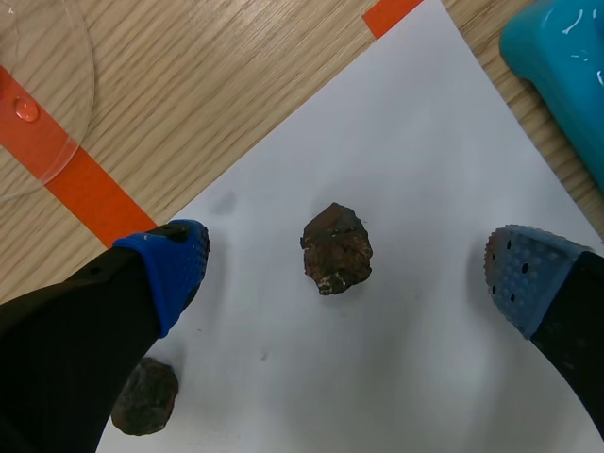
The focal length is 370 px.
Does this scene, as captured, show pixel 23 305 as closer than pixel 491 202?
Yes

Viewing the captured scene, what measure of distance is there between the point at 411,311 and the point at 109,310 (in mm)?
102

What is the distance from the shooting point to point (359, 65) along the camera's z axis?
116mm

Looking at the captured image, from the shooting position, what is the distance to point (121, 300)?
80 millimetres

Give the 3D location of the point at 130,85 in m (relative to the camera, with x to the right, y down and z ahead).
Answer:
(-0.056, -0.048, 0.118)

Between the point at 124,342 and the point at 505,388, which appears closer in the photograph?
the point at 124,342

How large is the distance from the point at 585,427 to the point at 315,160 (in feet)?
0.510

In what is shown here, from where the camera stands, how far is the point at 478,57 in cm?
11.5

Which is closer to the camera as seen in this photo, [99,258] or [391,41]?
[99,258]

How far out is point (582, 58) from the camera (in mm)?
103

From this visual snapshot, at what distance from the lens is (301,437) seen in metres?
0.155

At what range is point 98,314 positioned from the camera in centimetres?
7.4

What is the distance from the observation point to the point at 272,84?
11.8 centimetres

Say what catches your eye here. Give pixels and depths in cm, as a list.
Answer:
- paper (425,189): 12.6 cm

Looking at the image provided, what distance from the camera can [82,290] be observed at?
0.069 m

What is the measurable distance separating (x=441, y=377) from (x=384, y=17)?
0.131 meters

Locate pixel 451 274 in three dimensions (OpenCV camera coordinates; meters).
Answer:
(0.053, 0.015, 0.134)

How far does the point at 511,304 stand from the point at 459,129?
0.057 meters
